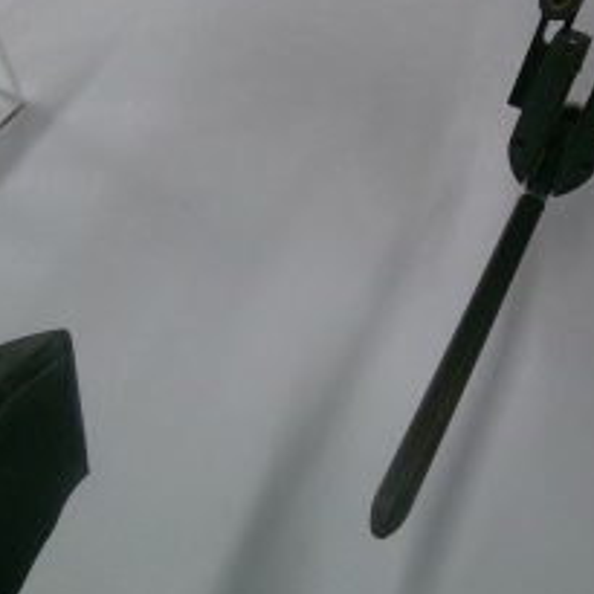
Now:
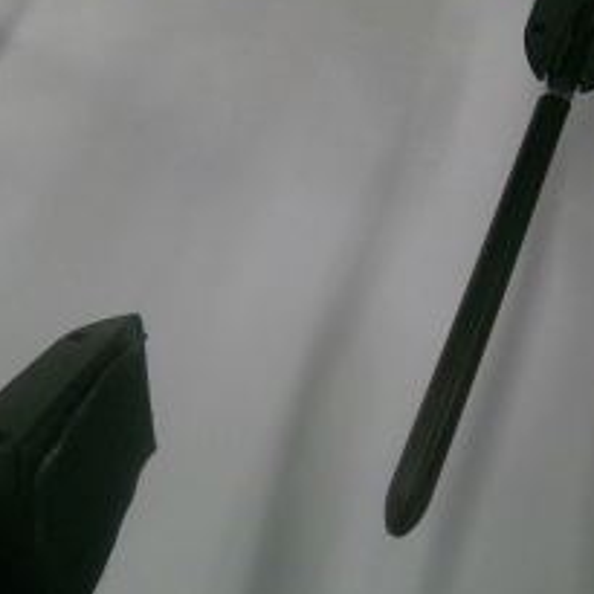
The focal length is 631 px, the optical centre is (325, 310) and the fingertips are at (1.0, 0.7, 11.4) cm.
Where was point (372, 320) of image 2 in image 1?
[369, 382]
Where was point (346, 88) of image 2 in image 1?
[358, 185]
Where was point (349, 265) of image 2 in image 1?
[350, 333]
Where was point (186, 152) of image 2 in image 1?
[205, 227]
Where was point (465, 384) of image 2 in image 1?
[445, 416]
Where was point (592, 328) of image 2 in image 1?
[564, 394]
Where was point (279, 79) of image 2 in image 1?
[298, 173]
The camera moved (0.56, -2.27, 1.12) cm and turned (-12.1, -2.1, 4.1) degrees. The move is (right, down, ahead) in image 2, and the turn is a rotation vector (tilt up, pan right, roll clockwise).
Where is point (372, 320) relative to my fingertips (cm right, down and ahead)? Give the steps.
Match in image 1: (369, 382)
Lens distortion: small
Corrected for the turn = (369, 382) rotated by (12.1, 2.1, -4.1) degrees = (393, 244)
Shift in y = 244 − 320 = -76 px
Pixels from centre = 244 − 310 = -66 px
Depth = (focal length × move down − pixels from centre × move ahead) ÷ shift = (631 × (-2.27) − (-66) × 1.12) ÷ (-76) = (-1432.37 − (-73.92)) ÷ (-76) = -1358.45 ÷ (-76) = 17.9 cm
Right of the camera = (x − centre x) × depth ÷ focal length = (372 − 325) × 17.9 ÷ 631 = 1.3 cm
Down from the camera = (y − centre y) × depth ÷ focal length = (320 − 310) × 17.9 ÷ 631 = 0.3 cm
Offset = (right, down, depth) − fingertips = (1.3, 0.3, 17.9) − (1.0, 0.7, 11.4) = (0.3, -0.4, 6.5) cm
Between the fingers? no
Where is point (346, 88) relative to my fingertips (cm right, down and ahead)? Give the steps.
Match in image 1: (358, 185)
Lens distortion: small
Corrected for the turn = (358, 185) rotated by (12.1, 2.1, -4.1) degrees = (370, 35)
Shift in y = 35 − 88 = -53 px
Pixels from centre = 35 − 310 = -275 px
Depth = (focal length × move down − pixels from centre × move ahead) ÷ shift = (631 × (-2.27) − (-275) × 1.12) ÷ (-53) = (-1432.37 − (-308)) ÷ (-53) = -1124.37 ÷ (-53) = 21.2 cm
Right of the camera = (x − centre x) × depth ÷ focal length = (346 − 325) × 21.2 ÷ 631 = 0.7 cm
Down from the camera = (y − centre y) × depth ÷ focal length = (88 − 310) × 21.2 ÷ 631 = -7.5 cm
Offset = (right, down, depth) − fingertips = (0.7, -7.5, 21.2) − (1.0, 0.7, 11.4) = (-0.3, -8.2, 9.8) cm
Between the fingers? no
